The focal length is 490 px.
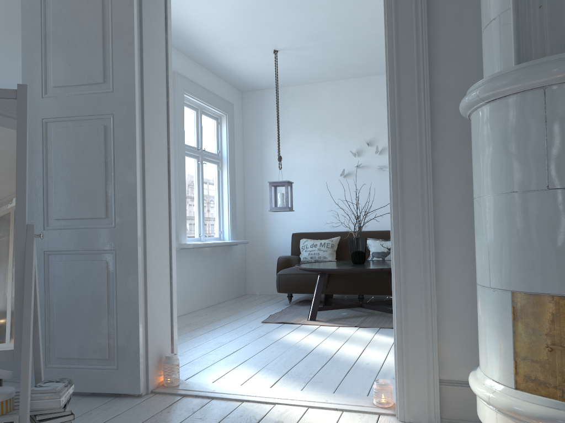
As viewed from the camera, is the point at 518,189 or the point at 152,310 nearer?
the point at 518,189

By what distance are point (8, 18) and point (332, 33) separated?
295 centimetres

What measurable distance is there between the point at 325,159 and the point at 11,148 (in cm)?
471

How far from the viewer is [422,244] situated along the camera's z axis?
2.11m

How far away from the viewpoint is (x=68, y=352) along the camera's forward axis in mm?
2595

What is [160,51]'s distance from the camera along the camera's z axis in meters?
2.81

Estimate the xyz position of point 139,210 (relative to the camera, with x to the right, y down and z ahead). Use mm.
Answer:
(-750, -55, 2572)

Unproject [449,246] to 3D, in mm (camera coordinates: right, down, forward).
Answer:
(726, 113, 2129)

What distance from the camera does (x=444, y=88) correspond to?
215 centimetres

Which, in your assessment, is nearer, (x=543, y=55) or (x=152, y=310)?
(x=543, y=55)

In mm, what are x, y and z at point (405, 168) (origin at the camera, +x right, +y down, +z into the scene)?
(540, -229, 2142)

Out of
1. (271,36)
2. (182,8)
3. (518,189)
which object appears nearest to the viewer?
(518,189)

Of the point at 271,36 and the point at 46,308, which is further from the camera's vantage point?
the point at 271,36

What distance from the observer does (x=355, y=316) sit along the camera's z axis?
4740mm

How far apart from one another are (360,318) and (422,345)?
2.60 metres

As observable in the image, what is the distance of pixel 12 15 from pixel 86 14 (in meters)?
0.69

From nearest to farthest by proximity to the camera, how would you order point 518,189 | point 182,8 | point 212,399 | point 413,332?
point 518,189 < point 413,332 < point 212,399 < point 182,8

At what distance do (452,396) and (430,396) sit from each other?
0.10 metres

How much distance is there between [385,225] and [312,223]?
0.95 meters

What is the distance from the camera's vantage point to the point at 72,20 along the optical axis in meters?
2.63

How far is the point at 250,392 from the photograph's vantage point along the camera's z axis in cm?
253

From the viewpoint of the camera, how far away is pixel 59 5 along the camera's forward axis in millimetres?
2646

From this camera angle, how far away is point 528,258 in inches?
59.8
